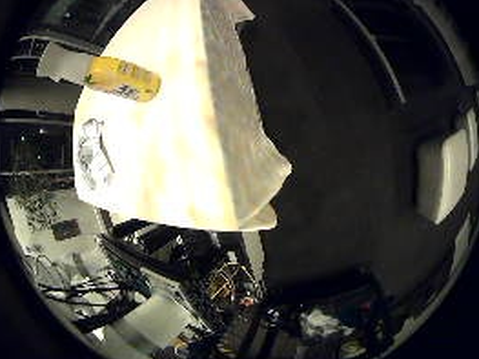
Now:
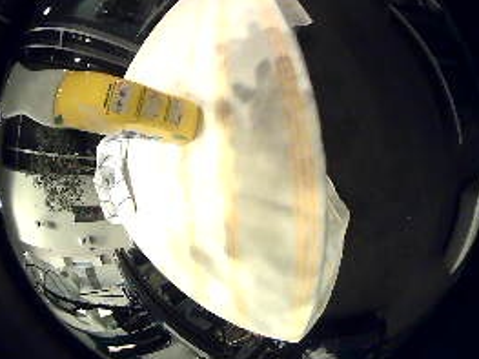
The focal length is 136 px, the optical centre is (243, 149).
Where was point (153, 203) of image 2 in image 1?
[128, 150]
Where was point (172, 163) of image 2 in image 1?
[142, 113]
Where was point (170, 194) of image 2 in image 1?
[141, 133]
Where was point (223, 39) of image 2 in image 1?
[171, 39]
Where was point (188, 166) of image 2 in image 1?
[152, 109]
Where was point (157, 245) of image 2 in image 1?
[131, 186]
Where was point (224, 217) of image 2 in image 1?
[171, 125]
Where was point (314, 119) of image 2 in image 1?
[205, 68]
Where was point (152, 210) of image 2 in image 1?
[127, 158]
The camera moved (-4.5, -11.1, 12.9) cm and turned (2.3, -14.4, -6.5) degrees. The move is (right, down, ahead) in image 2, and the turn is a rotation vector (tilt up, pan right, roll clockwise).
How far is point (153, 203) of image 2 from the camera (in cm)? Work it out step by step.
Match in image 1: (128, 150)
Lens distortion: too large to triangulate
Depth by eye ≈ 21.2 cm
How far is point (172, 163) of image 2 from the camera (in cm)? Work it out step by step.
Match in image 1: (142, 113)
Lens distortion: too large to triangulate
Depth by eye ≈ 18.3 cm
